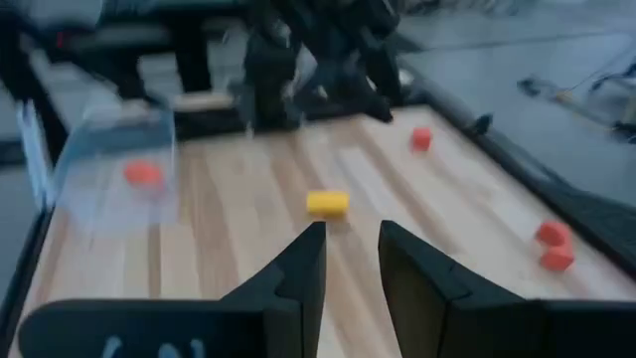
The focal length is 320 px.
Input: Estimate how far from the lens the spot at pixel x=553, y=23 is.
[1] 2.70 m
[2] 4.99 m
Output: 2
Input: Compare the depth of the spot at pixel x=470, y=69 and the spot at pixel x=61, y=163; which is closer to the camera?
[1] the spot at pixel x=61, y=163
[2] the spot at pixel x=470, y=69
Output: 1
Input: What's the straight distance from the spot at pixel x=596, y=108 over to the spot at pixel x=13, y=248?
[1] 8.00 m
[2] 3.99 m
Output: 2
Input: If I'm looking through this camera, how far away is the spot at pixel x=529, y=102?
[1] 3.01 m
[2] 4.99 m
Output: 1
